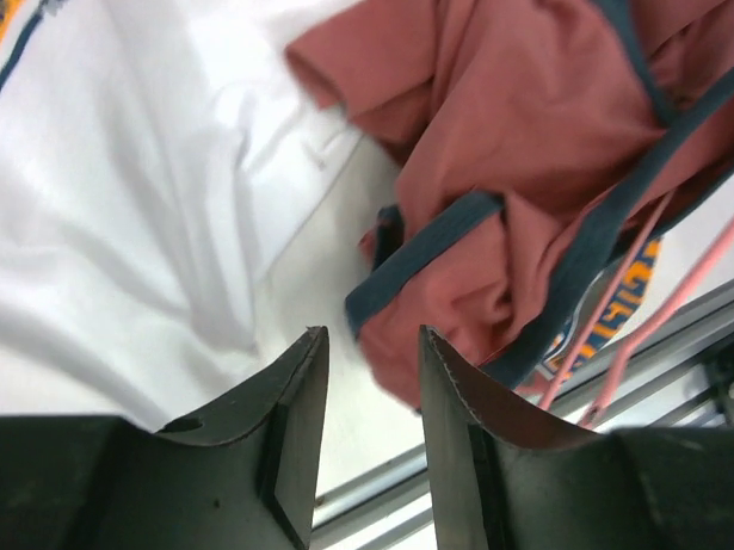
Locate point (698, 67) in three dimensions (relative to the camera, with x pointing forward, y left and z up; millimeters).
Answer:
(281, -202, 127)

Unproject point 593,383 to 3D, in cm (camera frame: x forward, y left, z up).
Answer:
(32.6, -16.0, -7.7)

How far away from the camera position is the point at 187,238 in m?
0.218

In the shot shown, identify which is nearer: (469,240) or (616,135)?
(469,240)

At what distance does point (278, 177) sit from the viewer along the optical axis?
0.249 meters

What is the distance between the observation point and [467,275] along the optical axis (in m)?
0.191

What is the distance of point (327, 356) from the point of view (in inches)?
5.56

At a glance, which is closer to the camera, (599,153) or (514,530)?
(514,530)

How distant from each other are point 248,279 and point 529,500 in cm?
19.4

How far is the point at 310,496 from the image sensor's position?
11.3 centimetres

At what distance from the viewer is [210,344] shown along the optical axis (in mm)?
197

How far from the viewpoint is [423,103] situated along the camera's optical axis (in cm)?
24.6

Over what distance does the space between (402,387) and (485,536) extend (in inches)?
5.23

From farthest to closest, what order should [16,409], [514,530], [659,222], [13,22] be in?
[659,222] → [16,409] → [13,22] → [514,530]

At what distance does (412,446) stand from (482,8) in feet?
0.800

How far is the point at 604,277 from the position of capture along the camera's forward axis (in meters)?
0.260

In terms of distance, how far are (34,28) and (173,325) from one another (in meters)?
0.107

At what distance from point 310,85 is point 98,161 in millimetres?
109

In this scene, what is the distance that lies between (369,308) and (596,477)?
0.167 meters

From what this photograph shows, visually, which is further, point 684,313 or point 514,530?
point 684,313

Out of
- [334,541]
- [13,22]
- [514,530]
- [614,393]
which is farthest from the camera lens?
[614,393]

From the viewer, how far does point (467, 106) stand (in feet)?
0.731

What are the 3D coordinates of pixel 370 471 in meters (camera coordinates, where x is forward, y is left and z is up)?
(0.275, -0.002, -0.117)
